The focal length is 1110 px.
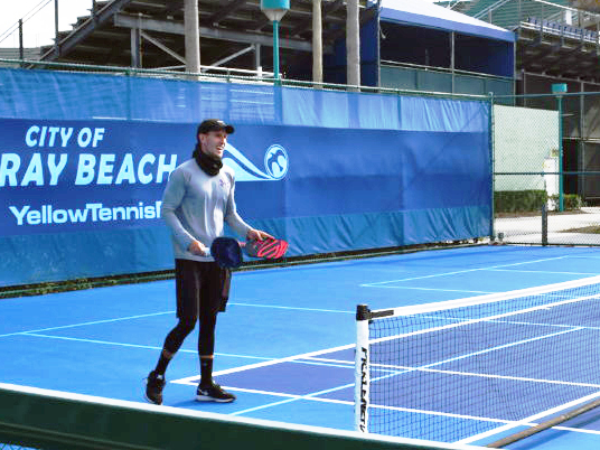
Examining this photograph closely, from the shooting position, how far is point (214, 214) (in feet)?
28.5

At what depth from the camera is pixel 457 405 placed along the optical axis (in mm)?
8896

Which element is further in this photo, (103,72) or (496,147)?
(496,147)

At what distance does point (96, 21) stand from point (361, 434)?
3447 centimetres

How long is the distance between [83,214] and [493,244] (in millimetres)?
11400

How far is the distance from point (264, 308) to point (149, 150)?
192 inches

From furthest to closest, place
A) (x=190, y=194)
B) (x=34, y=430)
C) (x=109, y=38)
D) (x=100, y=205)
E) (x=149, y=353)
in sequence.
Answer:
(x=109, y=38)
(x=100, y=205)
(x=149, y=353)
(x=190, y=194)
(x=34, y=430)

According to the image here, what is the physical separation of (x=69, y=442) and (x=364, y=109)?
20.4 metres

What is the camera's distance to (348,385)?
9.75 m

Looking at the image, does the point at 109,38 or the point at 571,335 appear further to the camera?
the point at 109,38

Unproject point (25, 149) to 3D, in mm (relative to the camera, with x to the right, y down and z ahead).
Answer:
(-4106, -1131, 17386)

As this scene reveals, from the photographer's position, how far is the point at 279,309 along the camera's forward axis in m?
15.3

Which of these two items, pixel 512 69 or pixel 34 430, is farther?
pixel 512 69

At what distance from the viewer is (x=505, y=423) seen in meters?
8.16

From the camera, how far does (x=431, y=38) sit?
46605 millimetres

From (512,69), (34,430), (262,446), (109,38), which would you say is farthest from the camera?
(512,69)

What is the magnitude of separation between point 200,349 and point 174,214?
1150 millimetres

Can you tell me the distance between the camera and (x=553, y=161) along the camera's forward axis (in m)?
42.9

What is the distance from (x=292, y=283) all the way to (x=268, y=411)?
9.89m

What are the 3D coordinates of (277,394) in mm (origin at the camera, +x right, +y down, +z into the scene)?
(-189, 1423, 9392)

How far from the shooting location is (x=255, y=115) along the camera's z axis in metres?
21.0

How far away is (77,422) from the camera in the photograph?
3.24m

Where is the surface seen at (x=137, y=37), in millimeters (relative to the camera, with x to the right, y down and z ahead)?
(-5050, -5865, 35858)
